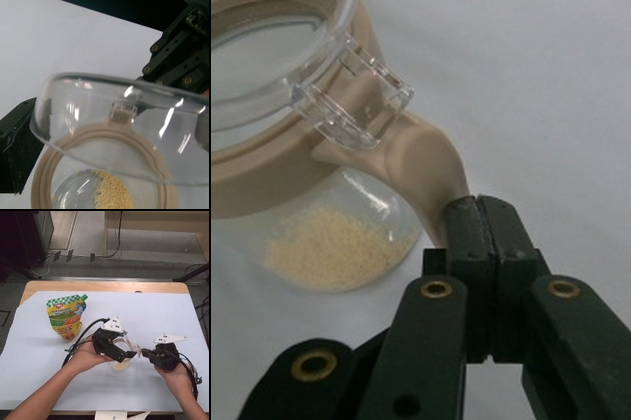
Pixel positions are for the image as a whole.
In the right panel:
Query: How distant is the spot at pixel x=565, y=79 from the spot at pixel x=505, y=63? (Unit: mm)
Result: 34
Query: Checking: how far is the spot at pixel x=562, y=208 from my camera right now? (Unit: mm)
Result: 162
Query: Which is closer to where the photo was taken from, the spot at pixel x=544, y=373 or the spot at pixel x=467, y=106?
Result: spot at pixel x=544, y=373
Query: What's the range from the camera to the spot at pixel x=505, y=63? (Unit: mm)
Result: 209
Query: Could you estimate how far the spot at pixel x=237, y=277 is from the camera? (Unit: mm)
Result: 184
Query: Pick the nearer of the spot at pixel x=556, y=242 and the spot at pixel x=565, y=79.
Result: spot at pixel x=556, y=242
